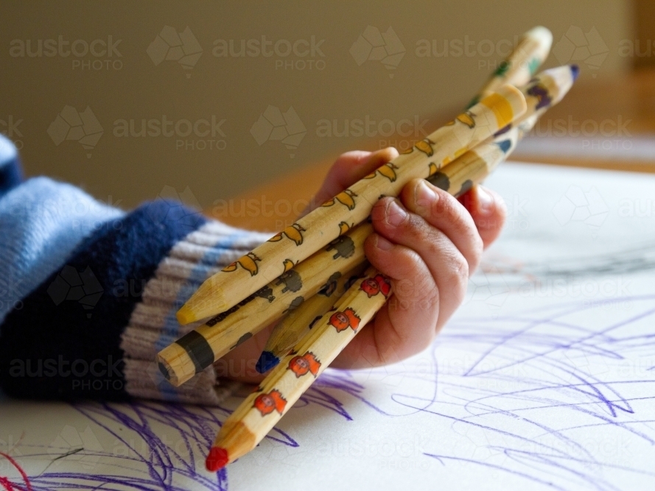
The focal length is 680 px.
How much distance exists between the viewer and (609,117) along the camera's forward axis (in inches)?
31.9

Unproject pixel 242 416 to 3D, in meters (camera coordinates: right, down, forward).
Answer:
(-0.03, 0.05, 0.22)

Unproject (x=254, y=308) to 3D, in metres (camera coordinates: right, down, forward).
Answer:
(-0.03, 0.02, 0.26)

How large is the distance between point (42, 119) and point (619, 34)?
3.55 feet

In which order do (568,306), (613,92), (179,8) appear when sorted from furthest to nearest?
(179,8)
(613,92)
(568,306)

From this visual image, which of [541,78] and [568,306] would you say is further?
[568,306]

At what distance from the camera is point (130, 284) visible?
326 millimetres

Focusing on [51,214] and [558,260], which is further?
[558,260]

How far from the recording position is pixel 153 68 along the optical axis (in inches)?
47.5

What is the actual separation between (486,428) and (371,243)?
0.29 ft

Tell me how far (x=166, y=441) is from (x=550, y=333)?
0.21 meters

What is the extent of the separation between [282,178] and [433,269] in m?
0.40

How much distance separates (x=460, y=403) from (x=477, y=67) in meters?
1.14

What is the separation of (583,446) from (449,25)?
113 cm

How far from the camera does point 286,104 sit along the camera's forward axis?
1.29 m

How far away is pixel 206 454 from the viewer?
0.27 meters

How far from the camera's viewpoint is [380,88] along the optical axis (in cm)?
129

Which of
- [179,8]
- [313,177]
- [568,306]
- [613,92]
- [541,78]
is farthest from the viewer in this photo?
[179,8]

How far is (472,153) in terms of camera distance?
1.07 ft

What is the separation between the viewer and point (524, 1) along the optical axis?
1269 millimetres

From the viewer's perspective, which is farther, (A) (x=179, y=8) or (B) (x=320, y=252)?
(A) (x=179, y=8)

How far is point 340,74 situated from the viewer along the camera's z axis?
4.17 ft

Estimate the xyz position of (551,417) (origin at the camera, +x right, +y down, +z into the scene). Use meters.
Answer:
(0.09, 0.07, 0.28)
